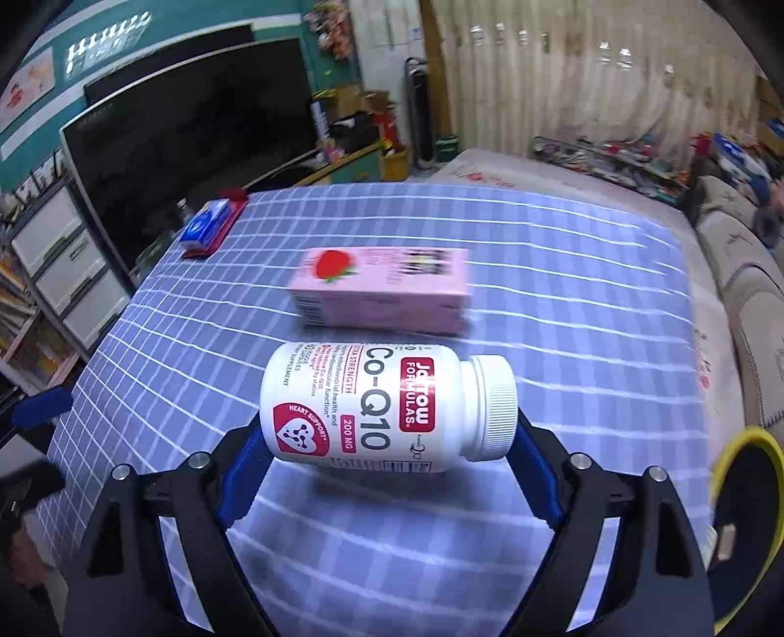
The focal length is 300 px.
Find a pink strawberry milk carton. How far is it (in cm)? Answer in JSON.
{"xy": [382, 289], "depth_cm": 18.2}
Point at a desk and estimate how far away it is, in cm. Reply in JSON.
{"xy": [564, 314], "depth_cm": 19.5}
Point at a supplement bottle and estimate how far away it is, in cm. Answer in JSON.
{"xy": [387, 404], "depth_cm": 8.6}
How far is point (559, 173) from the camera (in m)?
1.639
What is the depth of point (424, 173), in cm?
206.7
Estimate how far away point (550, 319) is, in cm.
19.3
